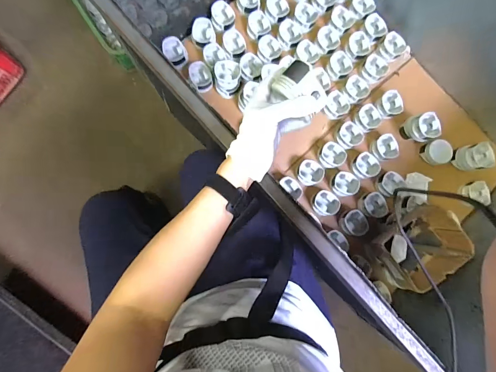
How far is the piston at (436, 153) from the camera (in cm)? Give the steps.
Edge pixels: (419, 152), (453, 152)
Physical span ≈ 10.6 cm
Apparent span = 453 - 419 = 34 px
Focal length ≈ 280 px
Depth = focal length * physical span / apparent span = 280 * 10.6 / 34 = 87.3 cm
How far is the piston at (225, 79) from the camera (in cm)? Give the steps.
Edge pixels: (227, 59), (227, 98)
Physical span ≈ 11.8 cm
Apparent span = 98 - 59 = 39 px
Depth = focal length * physical span / apparent span = 280 * 11.8 / 39 = 84.7 cm
